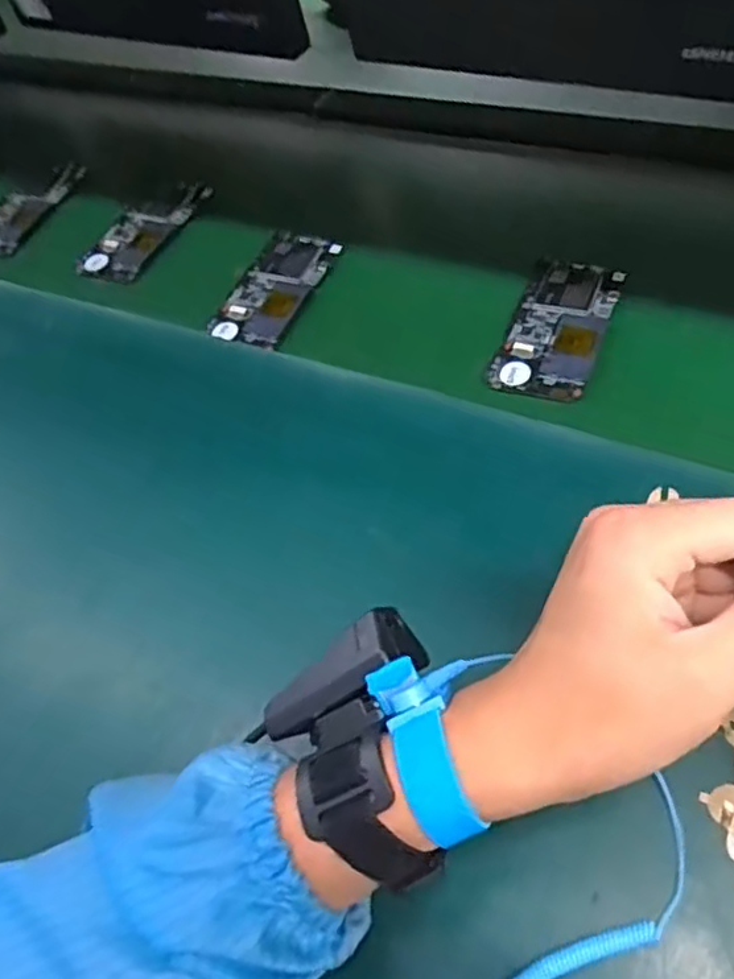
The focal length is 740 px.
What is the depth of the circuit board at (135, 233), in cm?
63.9
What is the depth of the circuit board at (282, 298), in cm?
57.2
